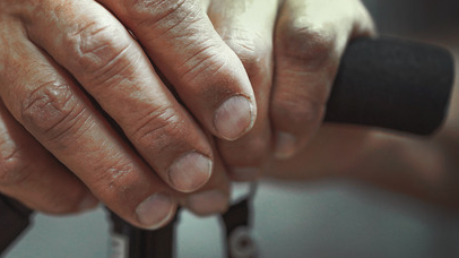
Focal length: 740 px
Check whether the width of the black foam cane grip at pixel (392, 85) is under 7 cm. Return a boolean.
true
